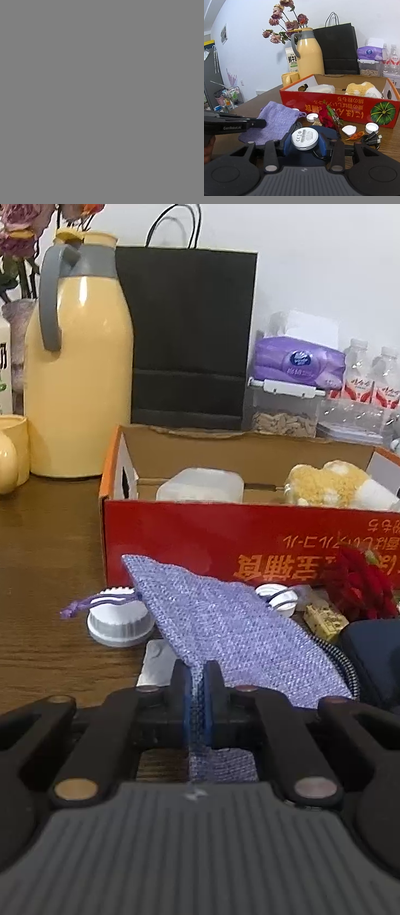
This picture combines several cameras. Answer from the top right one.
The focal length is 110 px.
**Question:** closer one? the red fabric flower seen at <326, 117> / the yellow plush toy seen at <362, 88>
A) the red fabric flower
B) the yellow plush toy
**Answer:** A) the red fabric flower

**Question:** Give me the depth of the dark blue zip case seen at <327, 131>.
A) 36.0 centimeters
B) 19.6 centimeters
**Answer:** B) 19.6 centimeters

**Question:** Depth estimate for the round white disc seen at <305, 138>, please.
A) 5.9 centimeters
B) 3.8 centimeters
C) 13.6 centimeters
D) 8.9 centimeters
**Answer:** C) 13.6 centimeters

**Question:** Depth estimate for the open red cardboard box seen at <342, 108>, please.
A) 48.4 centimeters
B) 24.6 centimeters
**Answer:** B) 24.6 centimeters

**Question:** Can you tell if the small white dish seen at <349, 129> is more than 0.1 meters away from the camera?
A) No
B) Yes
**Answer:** B) Yes

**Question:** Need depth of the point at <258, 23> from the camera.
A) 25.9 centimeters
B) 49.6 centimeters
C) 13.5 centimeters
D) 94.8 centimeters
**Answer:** D) 94.8 centimeters

